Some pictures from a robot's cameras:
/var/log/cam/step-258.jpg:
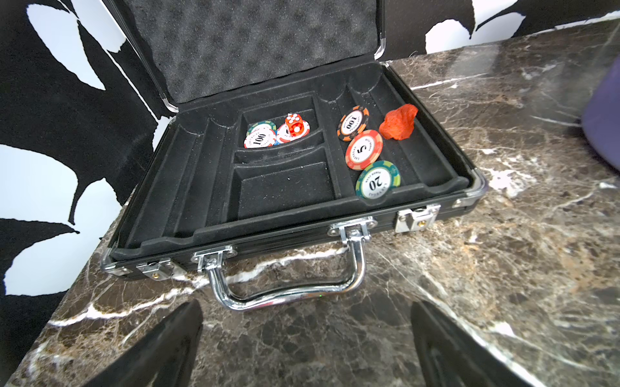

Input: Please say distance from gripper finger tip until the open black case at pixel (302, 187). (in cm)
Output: about 12.5 centimeters
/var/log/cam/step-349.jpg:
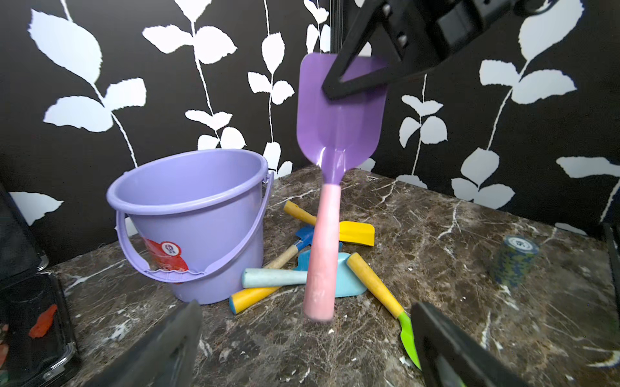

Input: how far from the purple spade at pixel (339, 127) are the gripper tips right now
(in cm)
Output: about 13.7 centimeters
